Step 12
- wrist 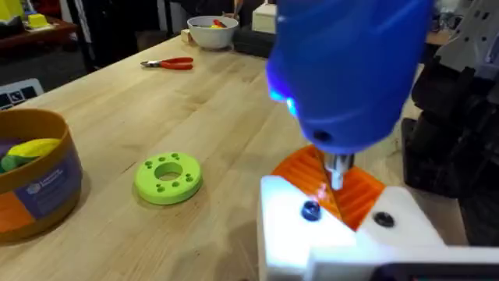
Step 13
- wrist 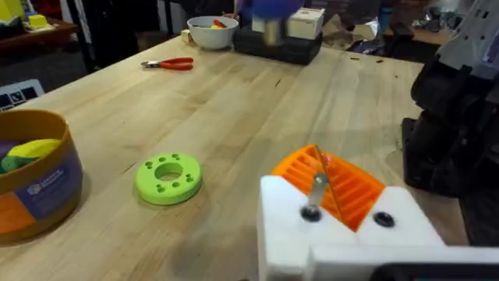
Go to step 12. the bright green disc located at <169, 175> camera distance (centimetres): 40.1
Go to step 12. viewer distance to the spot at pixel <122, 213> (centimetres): 35.0
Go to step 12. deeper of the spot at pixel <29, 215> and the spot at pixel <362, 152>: spot at pixel <362, 152>
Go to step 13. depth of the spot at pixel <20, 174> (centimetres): 26.7
